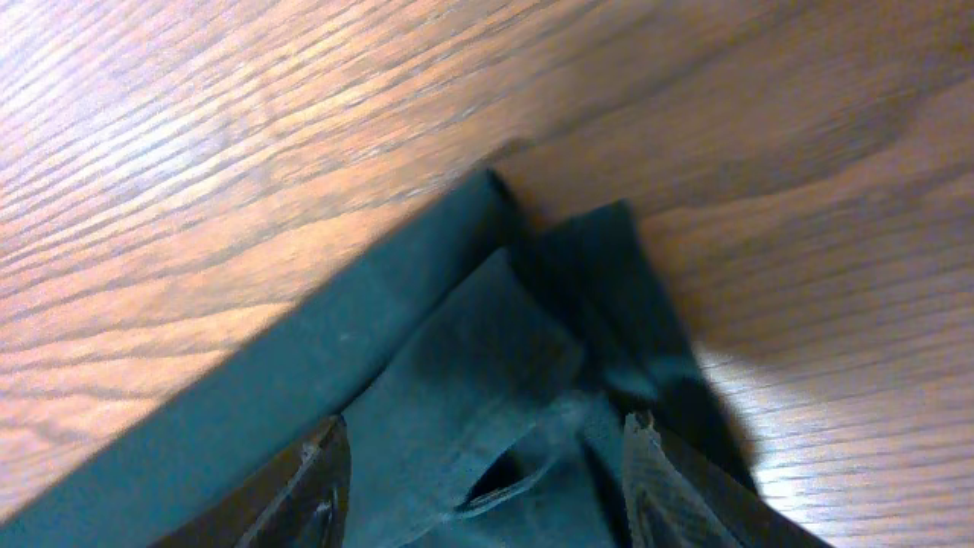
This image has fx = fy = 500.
**Question:** Is the fingertip distance to the fabric seen at (x=484, y=343) shorter than 7.6 cm? (Y/N)
**Answer:** Y

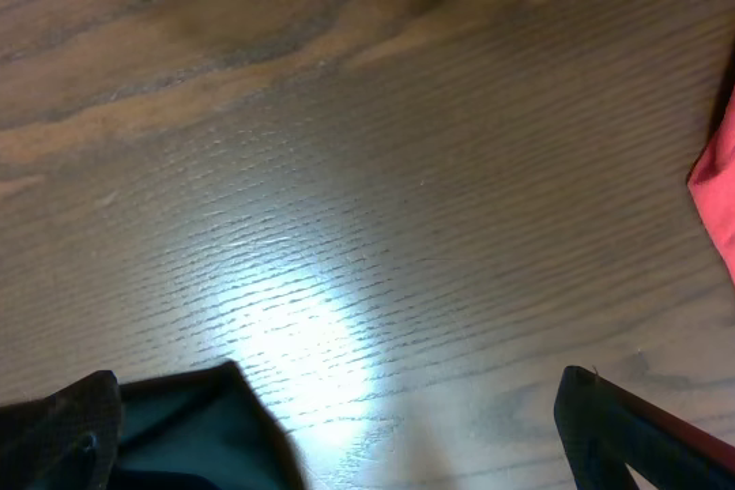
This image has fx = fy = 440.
**Question:** Is the fingertip distance to the fabric seen at (x=730, y=184) shorter than 9 cm? (Y/N)
**Answer:** N

